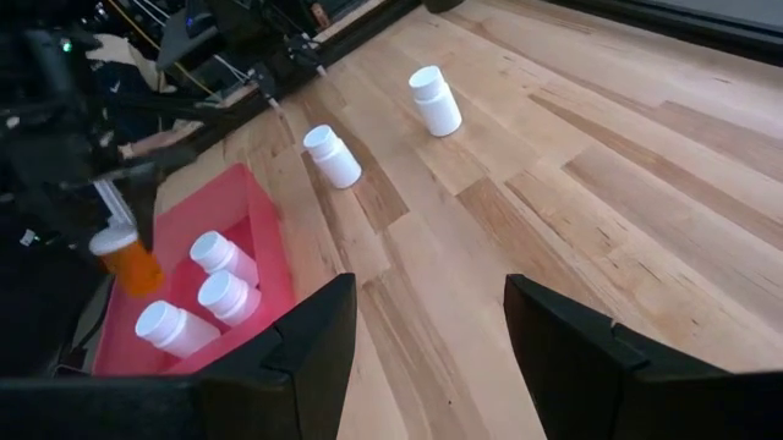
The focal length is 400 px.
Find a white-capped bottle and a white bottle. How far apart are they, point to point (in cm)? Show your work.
White-capped bottle: at (218, 256), depth: about 39.8 cm
White bottle: at (324, 146), depth: about 43.9 cm
Gap across the image: about 15.4 cm
Depth gap = 43.9 - 39.8 = 4.1 cm
Total distance = sqrt(gap across the image^2 + depth gap^2) = sqrt(15.4^2 + 4.1^2) = 15.9 cm
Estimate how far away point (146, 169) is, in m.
0.37
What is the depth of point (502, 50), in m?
0.52
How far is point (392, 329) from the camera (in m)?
0.33
